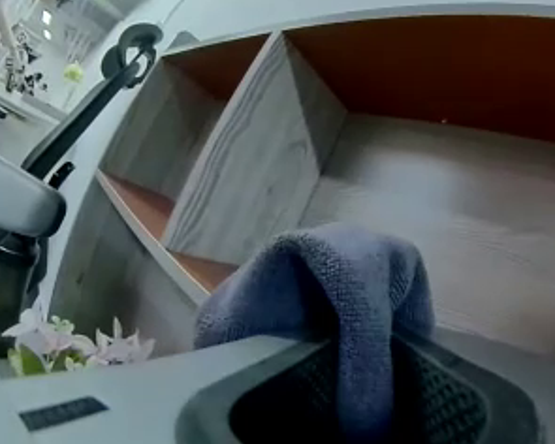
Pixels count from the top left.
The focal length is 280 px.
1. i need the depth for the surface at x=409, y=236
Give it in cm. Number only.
23.6
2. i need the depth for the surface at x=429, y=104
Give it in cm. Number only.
21.5
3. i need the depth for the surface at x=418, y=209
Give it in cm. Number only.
23.5
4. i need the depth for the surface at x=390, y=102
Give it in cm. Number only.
24.8
